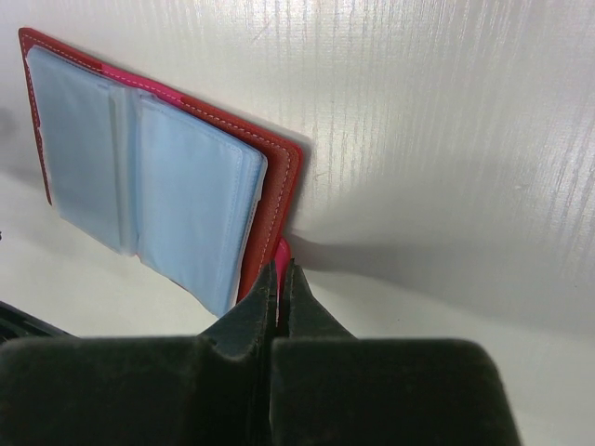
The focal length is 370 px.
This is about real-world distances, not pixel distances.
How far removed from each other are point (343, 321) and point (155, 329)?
0.145 meters

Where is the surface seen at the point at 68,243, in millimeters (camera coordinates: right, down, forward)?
(-160, 13, 249)

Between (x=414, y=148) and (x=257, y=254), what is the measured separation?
78 millimetres

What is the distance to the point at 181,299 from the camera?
0.219 m

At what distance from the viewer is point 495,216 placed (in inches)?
4.71

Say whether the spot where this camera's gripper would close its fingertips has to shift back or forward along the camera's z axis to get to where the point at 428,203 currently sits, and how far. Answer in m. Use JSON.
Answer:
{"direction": "back", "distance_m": 0.022}

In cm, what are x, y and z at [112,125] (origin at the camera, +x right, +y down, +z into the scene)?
(-8.7, -4.6, 16.7)

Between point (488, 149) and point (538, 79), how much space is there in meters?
0.022

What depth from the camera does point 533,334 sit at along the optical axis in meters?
0.132

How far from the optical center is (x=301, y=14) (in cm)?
11.8

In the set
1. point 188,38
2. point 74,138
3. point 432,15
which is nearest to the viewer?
point 432,15

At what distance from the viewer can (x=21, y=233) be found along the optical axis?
273 mm

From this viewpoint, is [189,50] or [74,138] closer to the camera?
[189,50]

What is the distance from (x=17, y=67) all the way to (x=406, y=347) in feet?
0.799

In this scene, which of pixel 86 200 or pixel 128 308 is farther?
pixel 128 308

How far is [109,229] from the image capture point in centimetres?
20.1

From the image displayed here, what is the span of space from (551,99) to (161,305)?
223mm

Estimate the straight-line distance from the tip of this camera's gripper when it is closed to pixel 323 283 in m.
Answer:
0.024

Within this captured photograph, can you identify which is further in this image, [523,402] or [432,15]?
[523,402]

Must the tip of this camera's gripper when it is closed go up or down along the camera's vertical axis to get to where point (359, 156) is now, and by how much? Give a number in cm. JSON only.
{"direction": "up", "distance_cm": 4.4}

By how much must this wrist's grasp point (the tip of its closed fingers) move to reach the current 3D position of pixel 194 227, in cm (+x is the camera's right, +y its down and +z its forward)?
(-4.2, -1.9, 1.8)

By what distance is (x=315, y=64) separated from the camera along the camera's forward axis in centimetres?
12.3

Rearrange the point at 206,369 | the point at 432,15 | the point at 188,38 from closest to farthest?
the point at 206,369 → the point at 432,15 → the point at 188,38

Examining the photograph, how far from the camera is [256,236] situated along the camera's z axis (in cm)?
15.7

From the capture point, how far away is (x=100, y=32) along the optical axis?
6.19 inches

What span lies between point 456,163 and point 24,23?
0.681ft

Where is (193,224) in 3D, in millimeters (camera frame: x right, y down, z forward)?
(-49, 0, 167)
